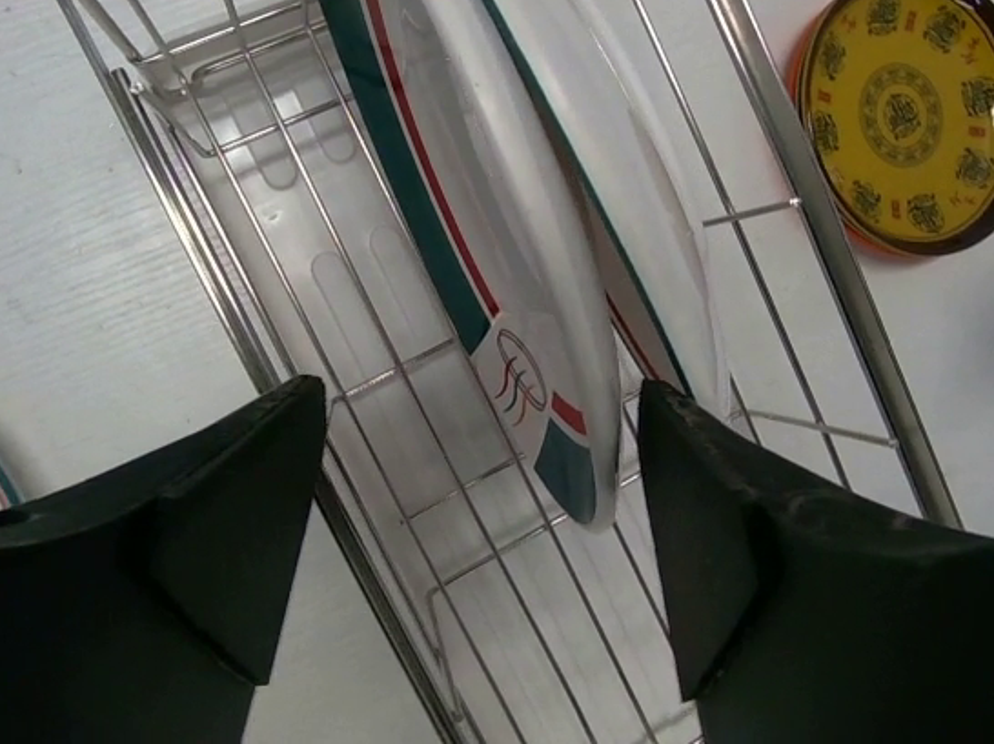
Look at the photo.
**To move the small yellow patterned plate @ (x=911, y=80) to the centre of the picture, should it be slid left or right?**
left

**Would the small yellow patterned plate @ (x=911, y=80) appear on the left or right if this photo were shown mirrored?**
left

